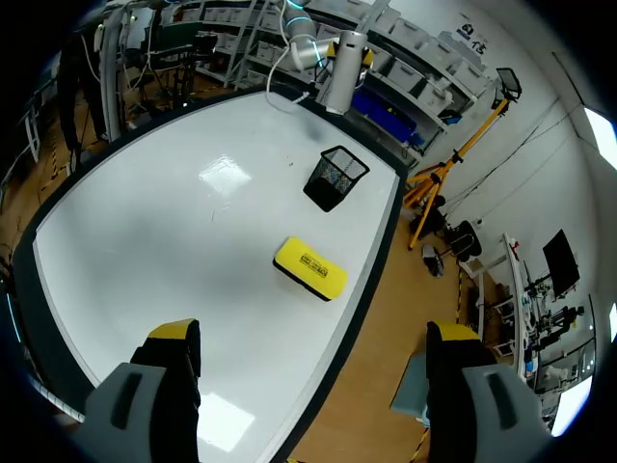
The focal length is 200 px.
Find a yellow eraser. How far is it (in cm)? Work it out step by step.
Pixel: (296, 259)
Edges: (281, 249), (341, 290)
Span in pixels = sqrt((341 - 281)^2 + (290 - 249)^2) = 73 px
True span ≈ 10.9 cm
Distance = focal length * true span / span in pixels = 200 * 10.9 / 73 = 29.9 cm
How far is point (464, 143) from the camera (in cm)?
163.0
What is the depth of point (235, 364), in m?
0.21
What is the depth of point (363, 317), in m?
0.32
